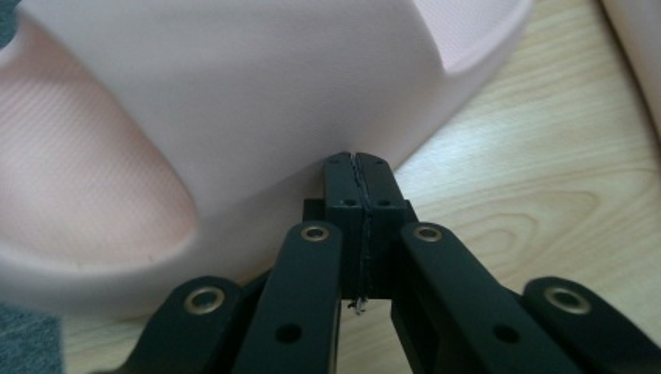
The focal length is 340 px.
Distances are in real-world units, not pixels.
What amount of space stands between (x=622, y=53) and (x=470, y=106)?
11.2 cm

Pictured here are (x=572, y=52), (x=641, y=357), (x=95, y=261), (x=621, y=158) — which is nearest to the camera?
(x=641, y=357)

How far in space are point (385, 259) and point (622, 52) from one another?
0.217 meters

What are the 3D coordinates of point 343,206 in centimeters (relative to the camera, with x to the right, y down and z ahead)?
(0.3, 0.5, 8.1)

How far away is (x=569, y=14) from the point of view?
0.203 m

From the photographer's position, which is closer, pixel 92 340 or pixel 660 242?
pixel 92 340

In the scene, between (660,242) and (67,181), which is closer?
(67,181)

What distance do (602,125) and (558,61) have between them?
43 millimetres

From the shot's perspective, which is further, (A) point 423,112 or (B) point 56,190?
(A) point 423,112

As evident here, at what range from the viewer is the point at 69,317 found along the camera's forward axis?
112 mm

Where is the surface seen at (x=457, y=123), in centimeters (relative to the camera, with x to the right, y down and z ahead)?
(6.1, -3.1, 16.3)

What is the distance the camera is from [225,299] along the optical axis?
0.198 ft

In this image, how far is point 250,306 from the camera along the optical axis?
0.066 meters

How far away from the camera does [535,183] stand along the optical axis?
0.514 ft

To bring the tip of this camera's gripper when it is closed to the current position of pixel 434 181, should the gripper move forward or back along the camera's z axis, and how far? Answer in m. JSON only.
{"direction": "forward", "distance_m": 0.042}

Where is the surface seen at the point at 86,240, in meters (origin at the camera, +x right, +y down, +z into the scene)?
(-0.074, 0.016, 0.101)

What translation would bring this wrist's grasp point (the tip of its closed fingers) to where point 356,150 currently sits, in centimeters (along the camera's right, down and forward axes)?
(0.5, -0.9, 1.9)

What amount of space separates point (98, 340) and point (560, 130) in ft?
0.719

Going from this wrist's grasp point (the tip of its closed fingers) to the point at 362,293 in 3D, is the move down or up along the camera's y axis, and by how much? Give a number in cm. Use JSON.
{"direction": "down", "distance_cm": 3.1}

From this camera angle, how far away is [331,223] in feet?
0.271

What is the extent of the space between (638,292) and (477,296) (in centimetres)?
13.9

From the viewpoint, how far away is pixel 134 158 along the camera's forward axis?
11.5cm

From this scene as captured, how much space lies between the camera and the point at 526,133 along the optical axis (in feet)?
0.545

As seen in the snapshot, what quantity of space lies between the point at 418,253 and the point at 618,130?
0.570ft

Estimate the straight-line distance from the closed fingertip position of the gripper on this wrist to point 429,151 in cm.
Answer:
6.4

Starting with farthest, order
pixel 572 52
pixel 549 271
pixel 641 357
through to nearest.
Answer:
pixel 572 52 → pixel 549 271 → pixel 641 357

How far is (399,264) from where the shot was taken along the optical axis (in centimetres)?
7.7
